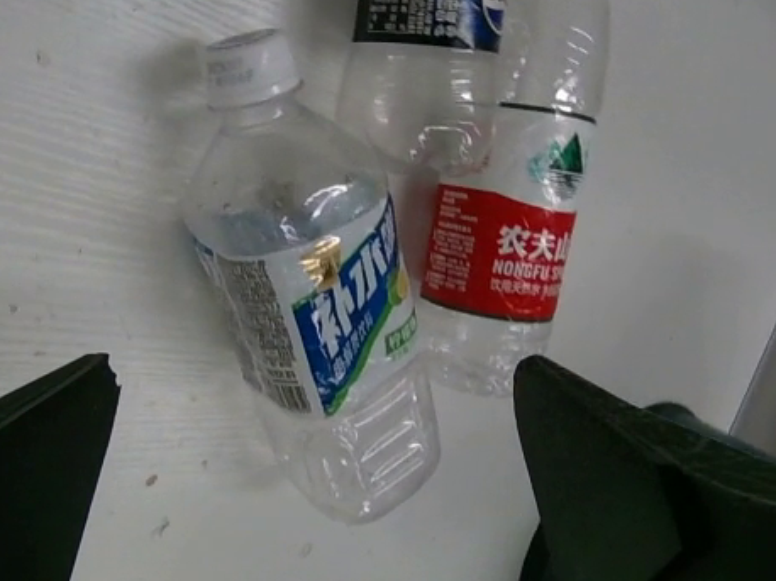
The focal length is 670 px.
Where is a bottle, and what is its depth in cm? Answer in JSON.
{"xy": [290, 210], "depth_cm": 20.9}
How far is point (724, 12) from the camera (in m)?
0.40
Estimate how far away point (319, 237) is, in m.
0.21
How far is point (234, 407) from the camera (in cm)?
29.6
